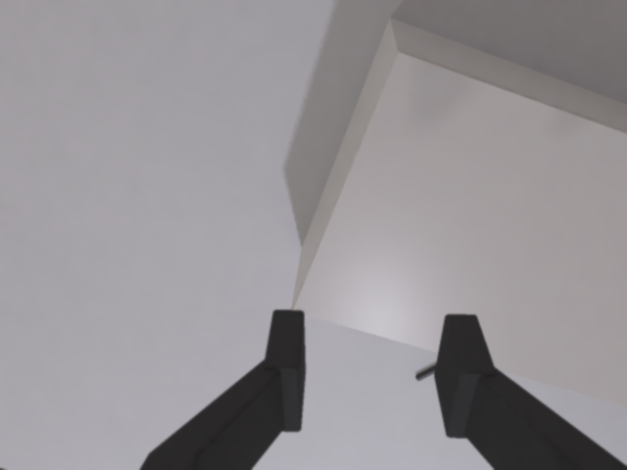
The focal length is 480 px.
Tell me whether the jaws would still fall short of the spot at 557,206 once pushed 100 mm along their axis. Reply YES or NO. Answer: NO.
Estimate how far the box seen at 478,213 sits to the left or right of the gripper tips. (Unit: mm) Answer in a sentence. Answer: In the left-right direction, the box seen at 478,213 is displaced from the claw by 43 mm right.
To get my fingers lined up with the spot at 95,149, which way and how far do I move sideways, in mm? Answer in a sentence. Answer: With respect to the gripper tips, the lateral displacement of the spot at 95,149 is 127 mm left.
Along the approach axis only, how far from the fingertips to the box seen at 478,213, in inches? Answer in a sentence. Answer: The approach depth from the fingertips to the box seen at 478,213 is about 2.6 in.
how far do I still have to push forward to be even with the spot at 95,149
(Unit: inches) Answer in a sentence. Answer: The spot at 95,149 lies ahead of the gripper tips, along the gripper axis, by 4.7 in.
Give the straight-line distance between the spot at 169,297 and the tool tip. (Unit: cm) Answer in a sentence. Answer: The distance from the fingertips to the spot at 169,297 is 18.7 cm.
